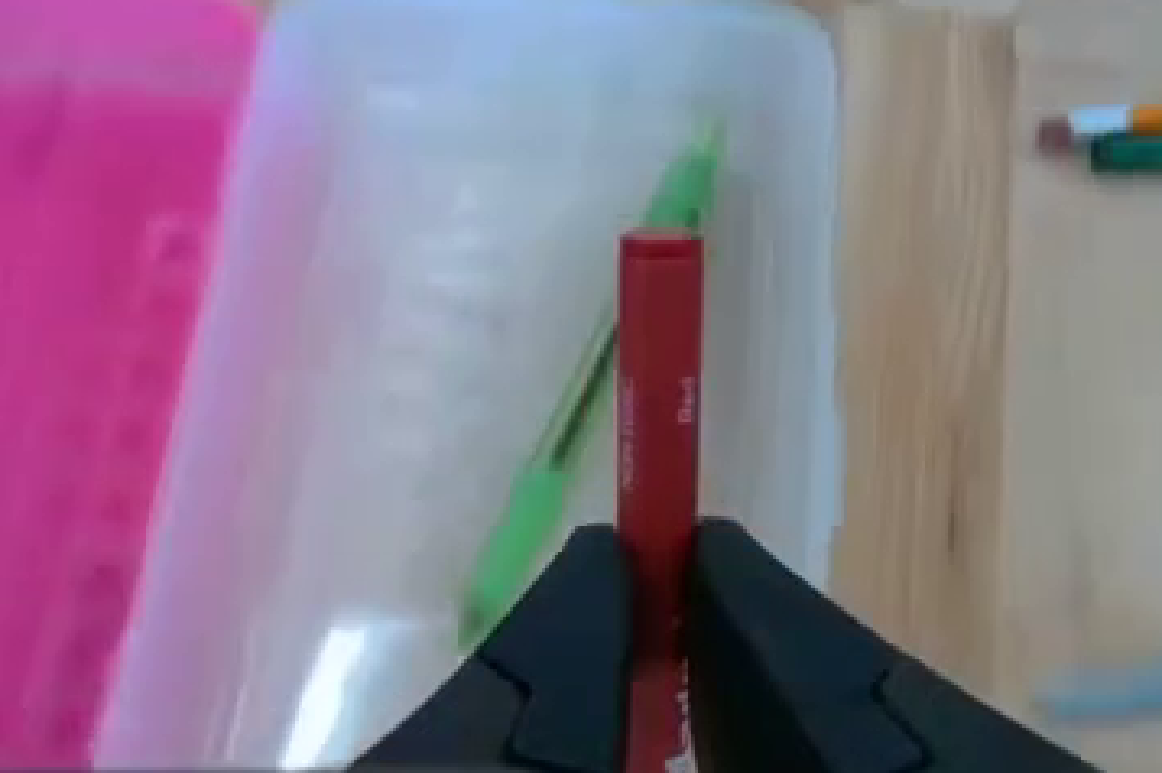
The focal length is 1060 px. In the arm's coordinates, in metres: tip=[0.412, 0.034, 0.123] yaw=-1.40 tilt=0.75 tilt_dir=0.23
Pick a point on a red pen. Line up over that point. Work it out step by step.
Red pen: pixel (654, 401)
Spot straight below the gripper: (666, 576)
Gap right in the picture: about 0.000 m
Gap up in the picture: about 0.010 m
Picture right, in the arm's axes = (cos(yaw), sin(yaw)) = (cos(-1.40), sin(-1.40)) = (0.170, -0.985)
Picture up, in the arm's axes = (-sin(yaw), cos(yaw)) = (0.985, 0.170)
Move = gap right * picture right + gap up * picture up = 0.000 * (0.170, -0.985) + 0.010 * (0.985, 0.170) = (0.010, 0.002) m
Goal = tip + move = (0.412, 0.034) + (0.010, 0.002) = (0.422, 0.036) m
Length of the move = sqrt(0.010^2 + 0.002^2) = 0.010 m
Lined up already (within 0.02 m)? 0.010 < 0.02, so yes
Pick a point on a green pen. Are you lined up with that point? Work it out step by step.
Green pen: pixel (572, 433)
Spot straight below the gripper: (666, 576)
Gap right in the picture: about -0.016 m
Gap up in the picture: about 0.061 m
Picture right, in the arm's axes = (cos(yaw), sin(yaw)) = (cos(-1.40), sin(-1.40)) = (0.170, -0.985)
Picture up, in the arm's axes = (-sin(yaw), cos(yaw)) = (0.985, 0.170)
Move = gap right * picture right + gap up * picture up = -0.016 * (0.170, -0.985) + 0.061 * (0.985, 0.170) = (0.057, 0.026) m
Goal = tip + move = (0.412, 0.034) + (0.057, 0.026) = (0.469, 0.060) m
Length of the move = sqrt(0.057^2 + 0.026^2) = 0.063 m
Lined up (within 0.02 m)? 0.063 >= 0.02, so no
